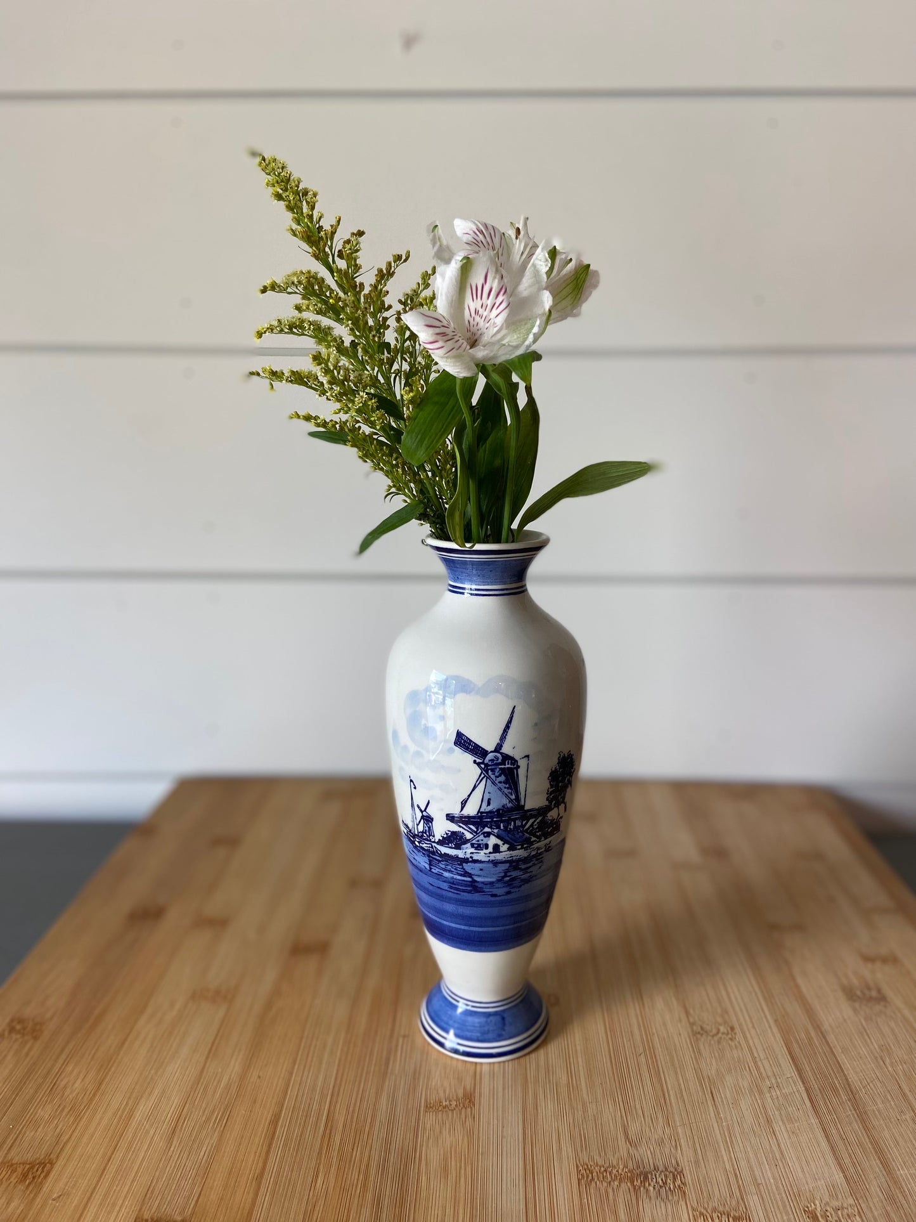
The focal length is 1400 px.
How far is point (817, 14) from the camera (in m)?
0.66
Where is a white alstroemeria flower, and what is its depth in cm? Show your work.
Pixel: (483, 297)
Edge pixels: (449, 371), (523, 219)
Apparent size = √((523 − 449)² + (371 − 219)²) = 169 px
Physical size ≈ 5.4 cm
Distance from the camera = focal length × physical size ÷ apparent size = 1400 × 5.4 ÷ 169 = 44.7 cm
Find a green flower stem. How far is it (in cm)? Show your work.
Pixel: (471, 463)
Edge pixels: (459, 378), (478, 541)
Apparent size = √((478 − 459)² + (541 − 378)²) = 164 px
Physical size ≈ 5.7 cm
Distance from the camera = focal length × physical size ÷ apparent size = 1400 × 5.7 ÷ 164 = 48.7 cm
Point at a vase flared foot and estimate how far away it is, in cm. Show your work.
Pixel: (483, 1024)
Edge pixels: (420, 1021), (546, 1025)
Apparent size = √((546 − 420)² + (1025 − 1021)²) = 126 px
Physical size ≈ 4.8 cm
Distance from the camera = focal length × physical size ÷ apparent size = 1400 × 4.8 ÷ 126 = 53.3 cm
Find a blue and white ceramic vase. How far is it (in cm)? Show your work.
Pixel: (486, 787)
Edge pixels: (482, 1058), (486, 545)
Apparent size = √((486 − 482)² + (1058 − 545)²) = 513 px
Physical size ≈ 18.1 cm
Distance from the camera = focal length × physical size ÷ apparent size = 1400 × 18.1 ÷ 513 = 49.4 cm
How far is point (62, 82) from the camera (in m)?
0.68
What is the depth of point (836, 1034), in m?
0.53
